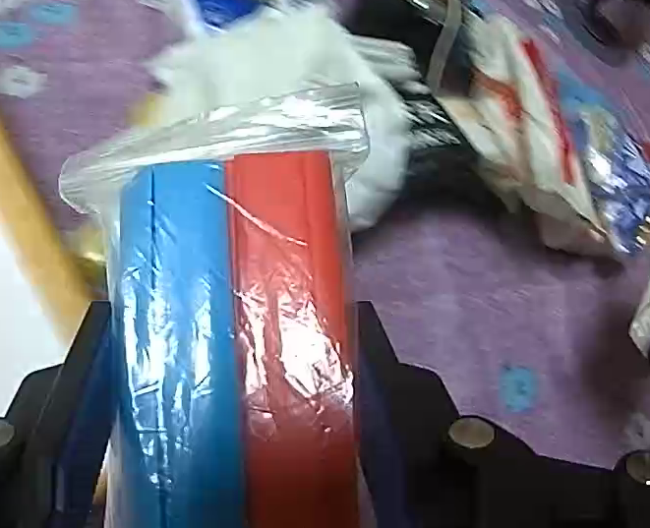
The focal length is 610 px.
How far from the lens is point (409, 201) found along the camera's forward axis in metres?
0.29

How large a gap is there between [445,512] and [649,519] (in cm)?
2.8

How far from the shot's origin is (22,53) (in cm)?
23.4

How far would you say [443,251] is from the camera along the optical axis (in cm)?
28.5

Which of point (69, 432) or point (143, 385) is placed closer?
point (69, 432)

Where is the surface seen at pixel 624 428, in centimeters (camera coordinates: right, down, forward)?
(16.0, 9.2, 28.6)

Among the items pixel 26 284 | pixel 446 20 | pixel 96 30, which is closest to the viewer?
pixel 26 284

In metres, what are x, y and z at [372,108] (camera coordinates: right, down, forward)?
(0.019, -0.059, 0.226)

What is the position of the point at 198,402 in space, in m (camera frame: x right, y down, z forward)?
(-0.021, 0.024, 0.101)

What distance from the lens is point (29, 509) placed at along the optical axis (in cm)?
6.8

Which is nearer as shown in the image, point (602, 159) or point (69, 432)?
point (69, 432)

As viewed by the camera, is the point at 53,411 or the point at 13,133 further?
the point at 13,133

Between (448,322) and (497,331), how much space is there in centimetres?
2.8

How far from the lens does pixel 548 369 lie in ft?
0.92

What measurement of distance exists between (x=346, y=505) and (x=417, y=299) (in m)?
0.17

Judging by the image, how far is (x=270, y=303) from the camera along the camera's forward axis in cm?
10.9

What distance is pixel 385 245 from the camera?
0.27m

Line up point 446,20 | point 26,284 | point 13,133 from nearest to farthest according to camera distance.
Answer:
point 26,284, point 13,133, point 446,20

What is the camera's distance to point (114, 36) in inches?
10.22

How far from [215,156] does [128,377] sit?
0.155ft

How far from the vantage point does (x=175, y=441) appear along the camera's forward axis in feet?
0.32
